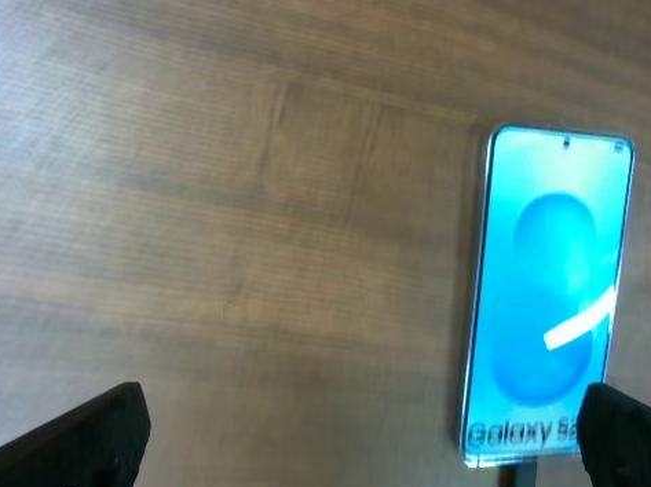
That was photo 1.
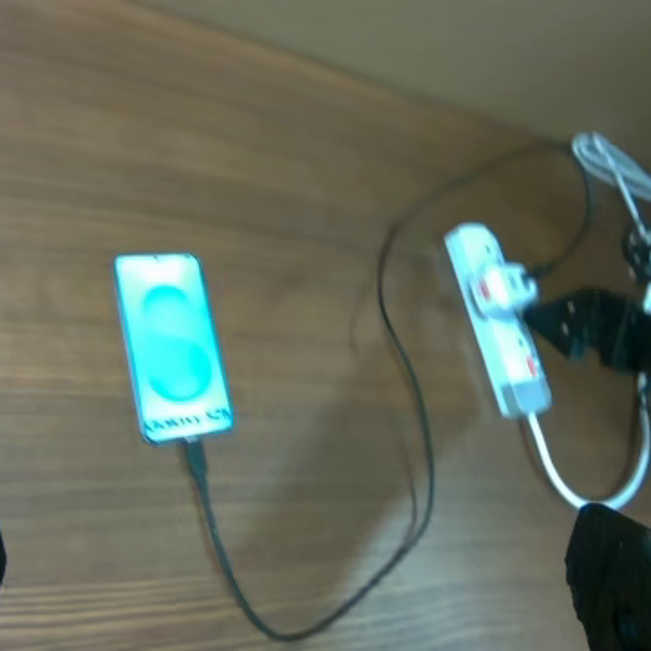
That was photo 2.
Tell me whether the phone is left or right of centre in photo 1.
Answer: right
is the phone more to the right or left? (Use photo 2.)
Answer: left
